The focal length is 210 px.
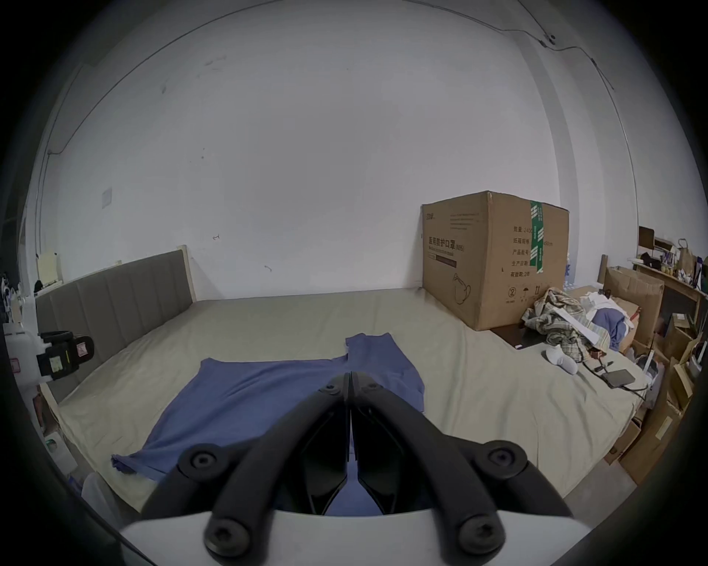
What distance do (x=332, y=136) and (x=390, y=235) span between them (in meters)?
0.660

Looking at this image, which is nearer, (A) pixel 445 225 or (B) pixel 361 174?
(A) pixel 445 225

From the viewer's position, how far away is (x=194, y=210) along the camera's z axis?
1032mm

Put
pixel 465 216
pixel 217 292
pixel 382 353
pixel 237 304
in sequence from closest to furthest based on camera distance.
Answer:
pixel 382 353, pixel 465 216, pixel 237 304, pixel 217 292

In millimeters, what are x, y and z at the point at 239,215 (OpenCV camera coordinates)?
(-671, -403, 1070)

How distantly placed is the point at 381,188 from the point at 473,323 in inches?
32.90

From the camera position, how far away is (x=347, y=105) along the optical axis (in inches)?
36.26

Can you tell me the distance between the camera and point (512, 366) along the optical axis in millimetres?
448

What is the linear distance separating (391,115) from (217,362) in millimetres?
1440

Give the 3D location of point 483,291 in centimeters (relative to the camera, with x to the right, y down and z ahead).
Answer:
(44.8, 2.8, 63.9)

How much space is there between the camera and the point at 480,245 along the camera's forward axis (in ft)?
2.073

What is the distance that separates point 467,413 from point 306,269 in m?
1.042

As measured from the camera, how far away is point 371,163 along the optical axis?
1037 mm

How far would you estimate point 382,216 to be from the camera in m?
1.128

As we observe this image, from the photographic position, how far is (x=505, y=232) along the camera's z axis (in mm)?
580

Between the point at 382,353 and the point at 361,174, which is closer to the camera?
the point at 382,353

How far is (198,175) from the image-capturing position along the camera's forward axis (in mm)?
975

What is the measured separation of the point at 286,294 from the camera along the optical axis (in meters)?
1.214

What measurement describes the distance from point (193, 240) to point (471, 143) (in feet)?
6.177

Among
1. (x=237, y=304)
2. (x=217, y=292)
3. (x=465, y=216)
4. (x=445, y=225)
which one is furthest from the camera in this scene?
(x=217, y=292)

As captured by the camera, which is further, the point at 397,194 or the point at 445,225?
the point at 397,194

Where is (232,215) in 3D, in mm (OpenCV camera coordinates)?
(-717, -402, 1068)

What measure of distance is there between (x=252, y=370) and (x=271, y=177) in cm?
100.4
